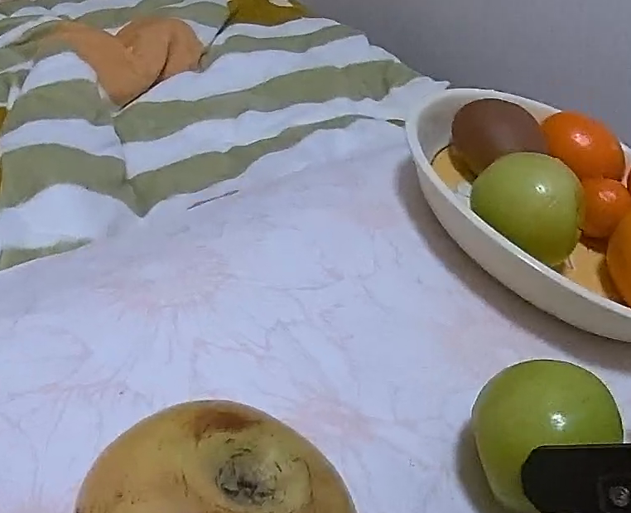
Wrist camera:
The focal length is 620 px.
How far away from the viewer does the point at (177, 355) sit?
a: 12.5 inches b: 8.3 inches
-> b
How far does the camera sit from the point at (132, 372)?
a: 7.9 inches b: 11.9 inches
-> a
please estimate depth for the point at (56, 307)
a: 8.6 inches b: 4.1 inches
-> a
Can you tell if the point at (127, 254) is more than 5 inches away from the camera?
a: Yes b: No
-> a
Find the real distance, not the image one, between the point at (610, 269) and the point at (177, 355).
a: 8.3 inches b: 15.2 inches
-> a
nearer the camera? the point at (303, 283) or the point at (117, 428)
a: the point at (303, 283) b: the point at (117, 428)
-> b
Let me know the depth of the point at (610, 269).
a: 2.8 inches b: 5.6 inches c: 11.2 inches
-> c
